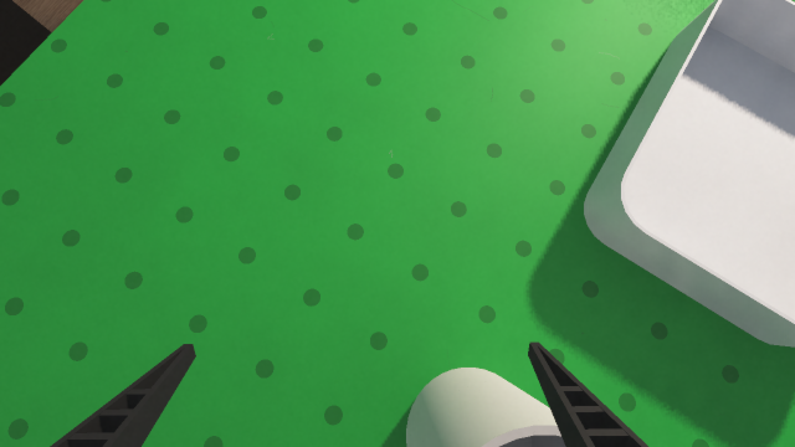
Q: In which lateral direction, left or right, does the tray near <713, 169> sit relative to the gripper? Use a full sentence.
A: Compared with the jaws, the tray near <713, 169> is off to the right.
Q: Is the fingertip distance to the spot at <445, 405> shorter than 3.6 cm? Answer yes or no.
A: No
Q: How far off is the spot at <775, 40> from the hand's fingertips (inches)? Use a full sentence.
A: The distance from the fingertips to the spot at <775, 40> is 14.7 in.
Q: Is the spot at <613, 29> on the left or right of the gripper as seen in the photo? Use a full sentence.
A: Relative to the end effector, the spot at <613, 29> falls on the right.
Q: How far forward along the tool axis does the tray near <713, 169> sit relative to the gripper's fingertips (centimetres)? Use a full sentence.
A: In the pointing direction, the distance still to close between the jaws and the tray near <713, 169> is 16.6 cm.
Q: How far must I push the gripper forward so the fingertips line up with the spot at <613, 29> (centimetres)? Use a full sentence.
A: Measured along the approach axis, the fingertips are short of the spot at <613, 29> by 23.3 cm.
